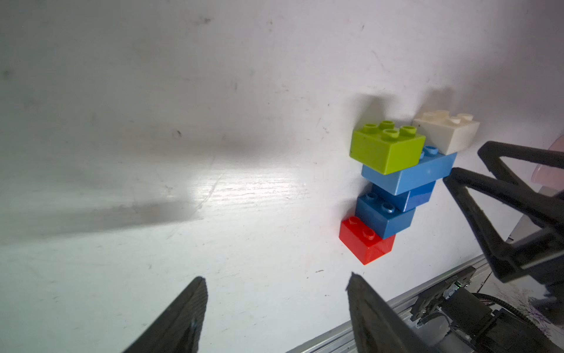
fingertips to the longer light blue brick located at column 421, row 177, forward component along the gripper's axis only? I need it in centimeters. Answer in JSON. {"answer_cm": 6.2}
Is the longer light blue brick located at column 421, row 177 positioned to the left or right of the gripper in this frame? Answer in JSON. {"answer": "right"}
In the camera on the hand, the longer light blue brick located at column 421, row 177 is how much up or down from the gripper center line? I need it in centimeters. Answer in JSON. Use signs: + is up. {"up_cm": 2.3}
